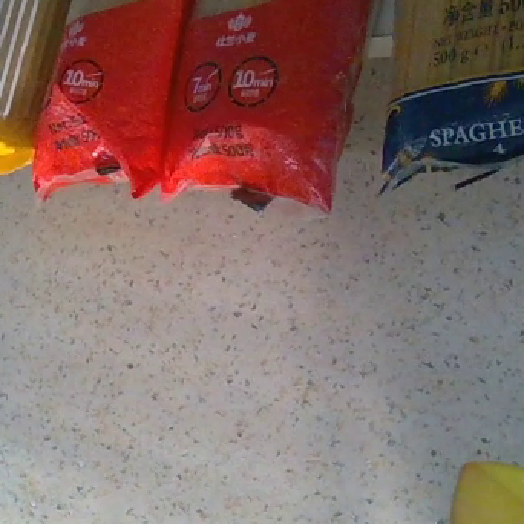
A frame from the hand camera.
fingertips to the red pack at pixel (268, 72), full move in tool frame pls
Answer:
2.4 cm to the right, 4.0 cm up and 16.7 cm forward.
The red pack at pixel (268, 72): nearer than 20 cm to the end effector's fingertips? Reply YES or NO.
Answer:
YES.
